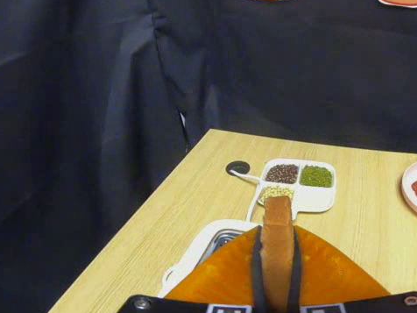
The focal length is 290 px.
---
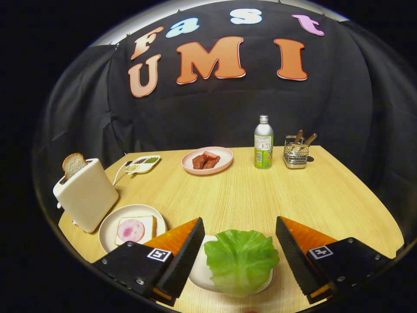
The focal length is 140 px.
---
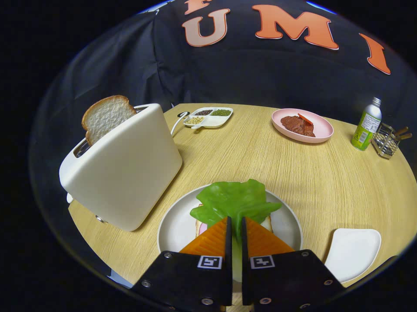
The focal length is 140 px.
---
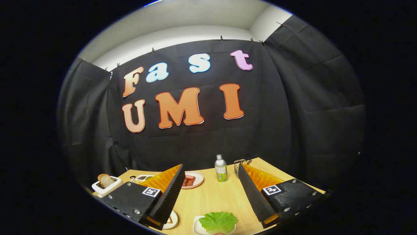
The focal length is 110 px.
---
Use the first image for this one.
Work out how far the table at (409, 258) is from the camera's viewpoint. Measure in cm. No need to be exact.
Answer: 36
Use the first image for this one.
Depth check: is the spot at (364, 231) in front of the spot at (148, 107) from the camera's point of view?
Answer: yes
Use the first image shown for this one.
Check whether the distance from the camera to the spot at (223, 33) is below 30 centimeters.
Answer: no
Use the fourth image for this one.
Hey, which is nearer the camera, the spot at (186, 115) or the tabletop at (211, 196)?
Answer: tabletop at (211, 196)
